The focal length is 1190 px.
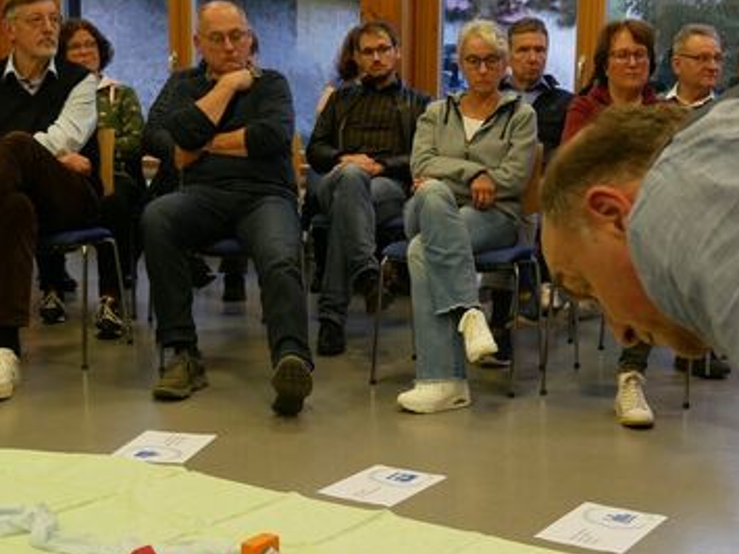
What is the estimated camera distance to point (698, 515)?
8.27 ft

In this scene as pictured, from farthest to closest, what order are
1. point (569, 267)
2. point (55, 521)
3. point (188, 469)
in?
1. point (188, 469)
2. point (55, 521)
3. point (569, 267)

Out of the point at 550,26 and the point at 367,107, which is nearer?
the point at 367,107

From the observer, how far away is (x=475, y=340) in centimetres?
342

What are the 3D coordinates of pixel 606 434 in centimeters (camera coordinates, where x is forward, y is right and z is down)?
(320, 64, 42)

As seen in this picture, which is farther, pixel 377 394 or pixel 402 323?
pixel 402 323

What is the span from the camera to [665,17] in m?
5.47

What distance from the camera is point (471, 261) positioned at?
3556mm

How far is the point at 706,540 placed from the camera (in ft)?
7.77

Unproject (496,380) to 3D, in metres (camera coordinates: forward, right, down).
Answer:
(3.84, 0.41, 0.33)

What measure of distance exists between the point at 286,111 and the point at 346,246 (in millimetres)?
532

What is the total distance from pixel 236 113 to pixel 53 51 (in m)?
0.71

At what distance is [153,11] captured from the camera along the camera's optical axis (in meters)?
6.91

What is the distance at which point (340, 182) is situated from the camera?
4.21m

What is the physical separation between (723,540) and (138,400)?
5.93 ft

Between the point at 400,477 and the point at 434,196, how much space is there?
1123mm

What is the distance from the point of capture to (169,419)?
3307mm

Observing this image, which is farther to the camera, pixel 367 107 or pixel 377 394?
pixel 367 107

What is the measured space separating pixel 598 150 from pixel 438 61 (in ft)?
16.7

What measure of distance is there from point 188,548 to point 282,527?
0.24m

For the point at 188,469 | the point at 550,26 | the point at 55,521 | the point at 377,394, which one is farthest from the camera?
the point at 550,26

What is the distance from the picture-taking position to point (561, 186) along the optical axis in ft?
3.20

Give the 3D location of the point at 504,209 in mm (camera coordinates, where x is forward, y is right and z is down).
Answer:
(3737, 425, -212)
